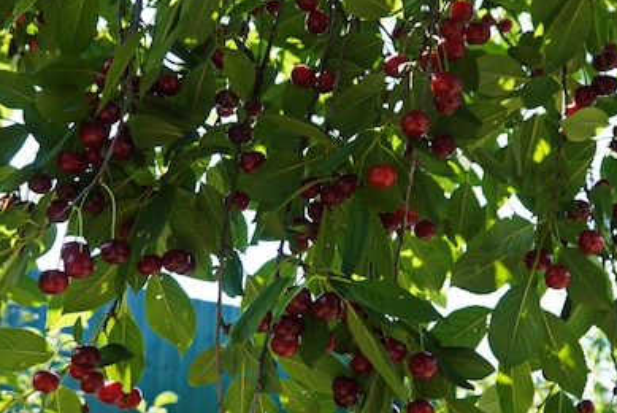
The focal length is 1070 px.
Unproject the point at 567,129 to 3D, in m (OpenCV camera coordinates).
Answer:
(0.26, -0.08, 1.08)

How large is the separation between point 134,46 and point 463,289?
48cm

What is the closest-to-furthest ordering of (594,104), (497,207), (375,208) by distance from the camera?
(375,208), (594,104), (497,207)

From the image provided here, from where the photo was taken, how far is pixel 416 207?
1.13 meters

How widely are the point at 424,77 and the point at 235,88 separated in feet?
0.77

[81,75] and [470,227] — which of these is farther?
[470,227]

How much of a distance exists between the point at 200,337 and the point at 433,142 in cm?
394

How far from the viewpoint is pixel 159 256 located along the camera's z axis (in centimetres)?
109

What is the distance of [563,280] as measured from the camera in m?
1.10

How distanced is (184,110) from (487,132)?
42 cm

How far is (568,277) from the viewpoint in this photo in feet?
3.64

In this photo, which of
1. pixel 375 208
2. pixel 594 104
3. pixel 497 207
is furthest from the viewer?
pixel 497 207

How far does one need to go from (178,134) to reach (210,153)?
0.12 feet

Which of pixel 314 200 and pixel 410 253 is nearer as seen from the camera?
pixel 314 200

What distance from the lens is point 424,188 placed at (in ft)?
3.63

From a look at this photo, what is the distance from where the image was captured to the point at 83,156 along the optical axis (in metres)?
1.03

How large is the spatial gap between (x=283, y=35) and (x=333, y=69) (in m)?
0.23

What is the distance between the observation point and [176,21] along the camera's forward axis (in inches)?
42.1

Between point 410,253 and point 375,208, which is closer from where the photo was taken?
point 375,208

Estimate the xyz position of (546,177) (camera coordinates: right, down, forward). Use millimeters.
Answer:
(282, -35, 1262)

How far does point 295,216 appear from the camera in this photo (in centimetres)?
106

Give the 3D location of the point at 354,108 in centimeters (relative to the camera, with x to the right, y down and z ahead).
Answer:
(5, -10, 108)

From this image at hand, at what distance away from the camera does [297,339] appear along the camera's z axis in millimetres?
978
